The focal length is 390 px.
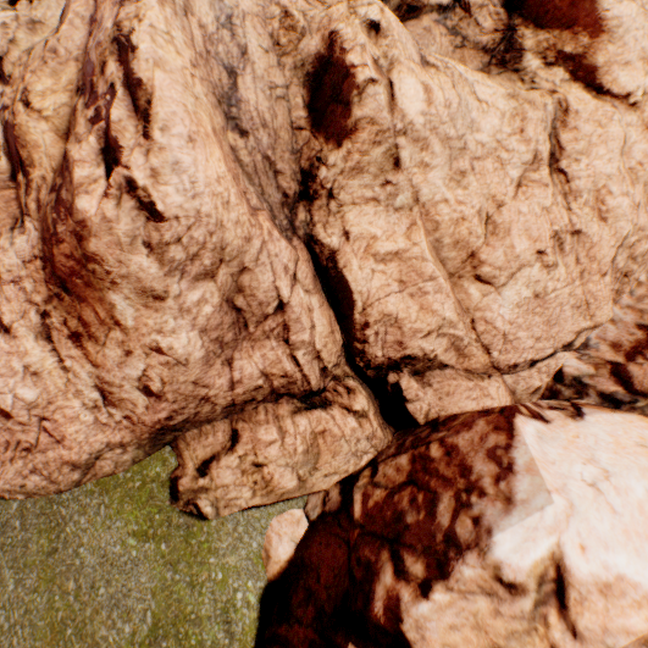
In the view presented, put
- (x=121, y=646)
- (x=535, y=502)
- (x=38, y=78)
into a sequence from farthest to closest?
(x=38, y=78)
(x=121, y=646)
(x=535, y=502)

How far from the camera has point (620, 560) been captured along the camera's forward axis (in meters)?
3.42

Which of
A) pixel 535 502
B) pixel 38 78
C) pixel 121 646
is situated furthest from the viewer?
pixel 38 78

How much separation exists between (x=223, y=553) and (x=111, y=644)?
5.64 feet

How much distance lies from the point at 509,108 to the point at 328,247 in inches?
122

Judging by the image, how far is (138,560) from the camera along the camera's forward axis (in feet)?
17.2

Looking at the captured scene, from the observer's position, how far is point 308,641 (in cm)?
430

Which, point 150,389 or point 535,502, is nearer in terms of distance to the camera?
point 535,502

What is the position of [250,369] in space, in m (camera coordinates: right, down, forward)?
(-1.01, 0.65, 5.45)

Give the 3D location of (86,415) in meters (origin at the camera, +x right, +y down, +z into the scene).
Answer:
(-3.34, 1.31, 5.52)

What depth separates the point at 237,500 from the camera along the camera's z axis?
5319 millimetres

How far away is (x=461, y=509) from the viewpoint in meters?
3.96

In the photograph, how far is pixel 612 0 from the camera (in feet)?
17.3

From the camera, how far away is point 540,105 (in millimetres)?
5514

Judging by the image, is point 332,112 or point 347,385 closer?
point 332,112

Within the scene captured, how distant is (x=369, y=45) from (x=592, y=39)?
125 inches

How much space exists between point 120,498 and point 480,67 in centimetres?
836

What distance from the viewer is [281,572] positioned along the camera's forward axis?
5.15 metres

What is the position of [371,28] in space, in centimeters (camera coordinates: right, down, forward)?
(59, -359, 503)

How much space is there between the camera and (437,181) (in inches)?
214

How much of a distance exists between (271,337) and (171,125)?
8.80 feet

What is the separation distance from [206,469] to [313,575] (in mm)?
2023
